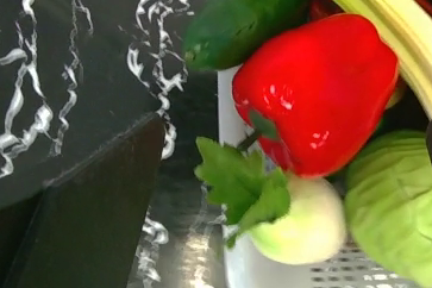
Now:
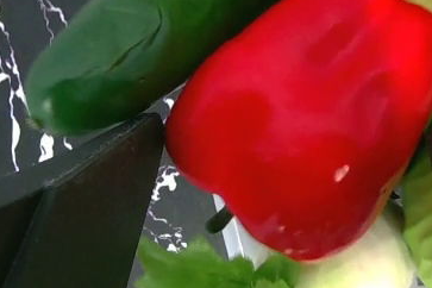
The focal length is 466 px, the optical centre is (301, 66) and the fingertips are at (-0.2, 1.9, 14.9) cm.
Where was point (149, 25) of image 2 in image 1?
[250, 18]
